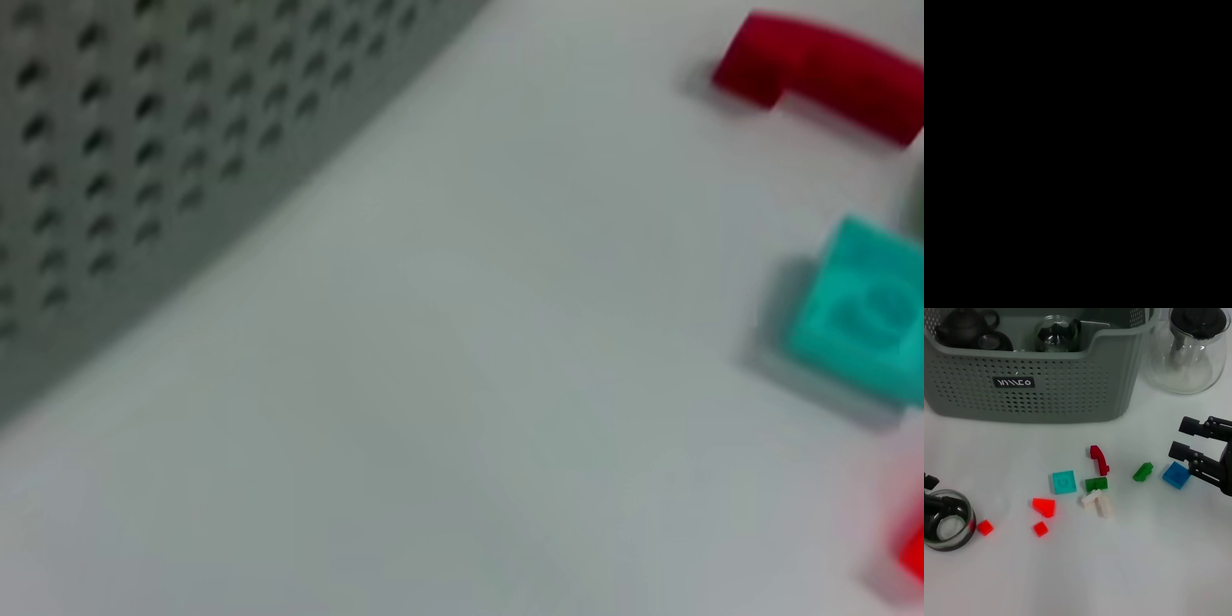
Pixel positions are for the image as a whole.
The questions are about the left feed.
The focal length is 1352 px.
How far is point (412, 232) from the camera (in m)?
0.29
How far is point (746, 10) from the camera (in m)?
0.33
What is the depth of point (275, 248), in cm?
28.2
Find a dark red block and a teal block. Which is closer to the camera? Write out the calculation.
Dark red block: at (831, 74), depth ≈ 31.4 cm
Teal block: at (882, 317), depth ≈ 27.9 cm
Comparison: 27.9 < 31.4
Closer to the camera: teal block
